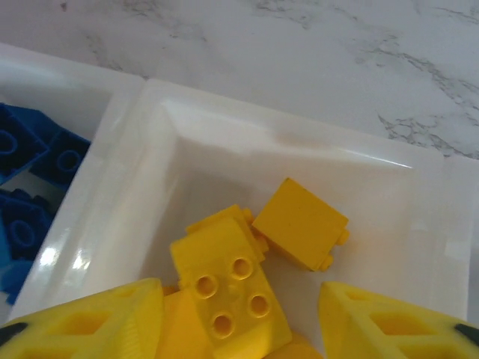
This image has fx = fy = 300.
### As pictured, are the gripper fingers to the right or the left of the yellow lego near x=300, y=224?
left

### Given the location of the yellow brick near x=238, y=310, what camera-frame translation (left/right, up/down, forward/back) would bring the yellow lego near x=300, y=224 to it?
left by 1.2 in, then down by 1.2 in, then back by 0.9 in

